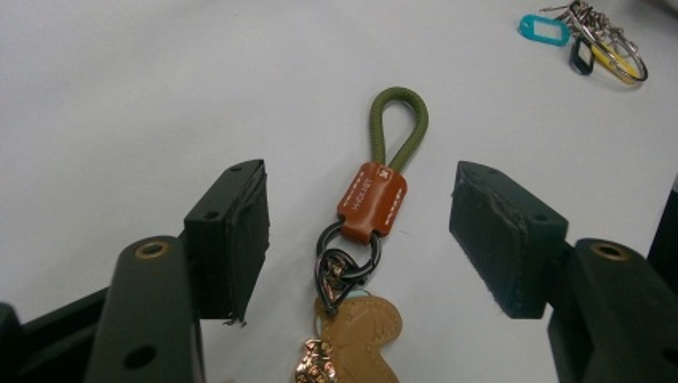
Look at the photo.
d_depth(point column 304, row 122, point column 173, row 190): 4cm
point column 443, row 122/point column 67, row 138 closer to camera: point column 67, row 138
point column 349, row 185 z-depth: 17cm
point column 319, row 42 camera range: 22cm
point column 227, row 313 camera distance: 8cm
